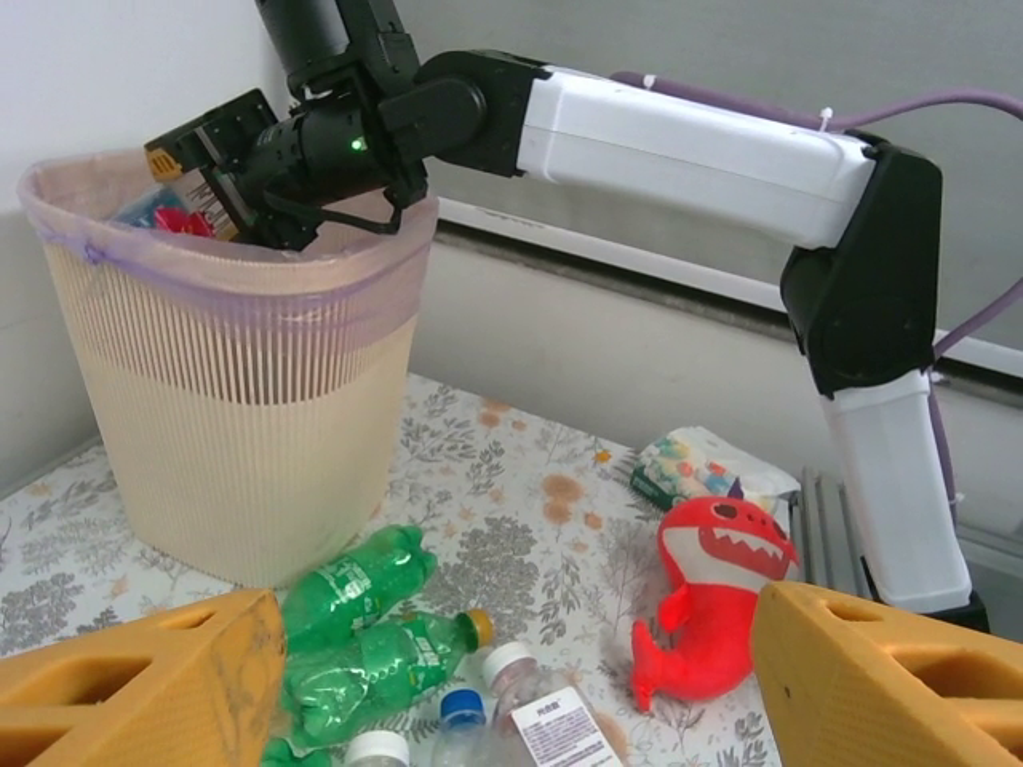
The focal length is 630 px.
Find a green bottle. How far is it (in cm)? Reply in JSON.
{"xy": [342, 687], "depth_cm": 40.9}
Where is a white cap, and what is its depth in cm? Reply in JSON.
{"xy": [502, 655], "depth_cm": 46.6}
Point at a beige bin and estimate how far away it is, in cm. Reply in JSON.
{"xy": [243, 368], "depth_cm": 39.5}
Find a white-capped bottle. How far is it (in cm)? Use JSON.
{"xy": [545, 726], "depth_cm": 41.9}
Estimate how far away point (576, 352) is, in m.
0.912
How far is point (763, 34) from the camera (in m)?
0.651
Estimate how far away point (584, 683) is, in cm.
49.9
